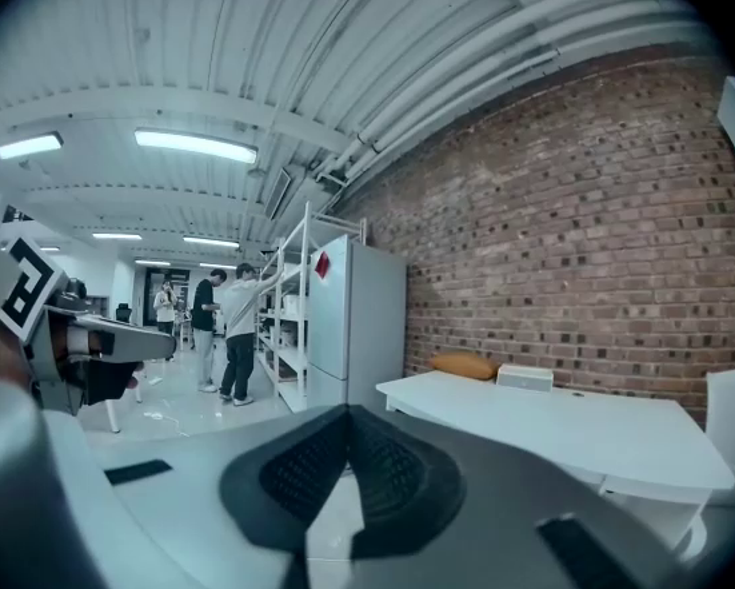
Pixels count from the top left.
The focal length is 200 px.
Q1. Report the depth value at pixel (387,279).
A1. 137 centimetres

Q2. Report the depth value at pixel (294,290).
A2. 258 centimetres

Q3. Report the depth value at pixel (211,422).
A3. 143 centimetres

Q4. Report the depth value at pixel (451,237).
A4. 130 centimetres

